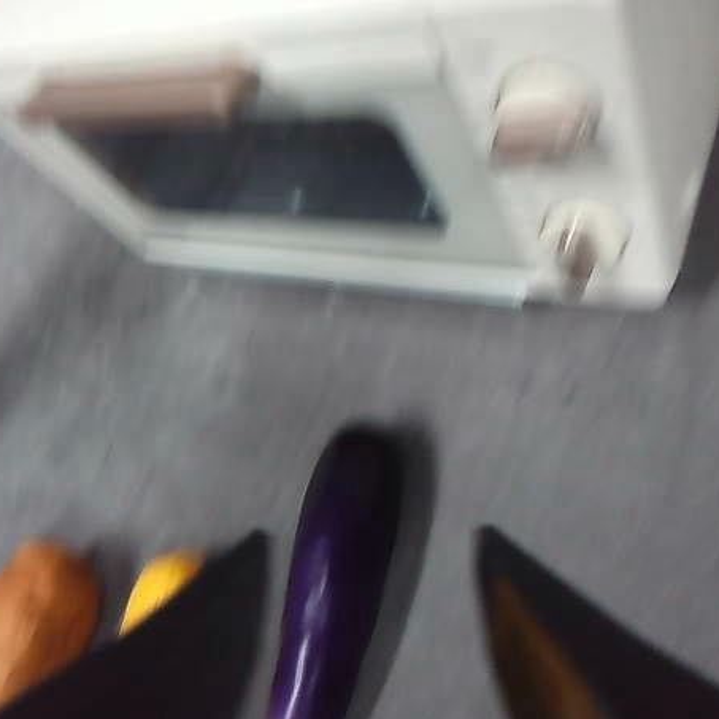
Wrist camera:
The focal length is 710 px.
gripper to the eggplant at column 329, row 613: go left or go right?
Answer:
left
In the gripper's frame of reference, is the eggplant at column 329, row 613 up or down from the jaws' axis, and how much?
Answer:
down: 0.142 m
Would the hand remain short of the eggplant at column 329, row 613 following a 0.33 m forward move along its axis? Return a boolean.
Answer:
false
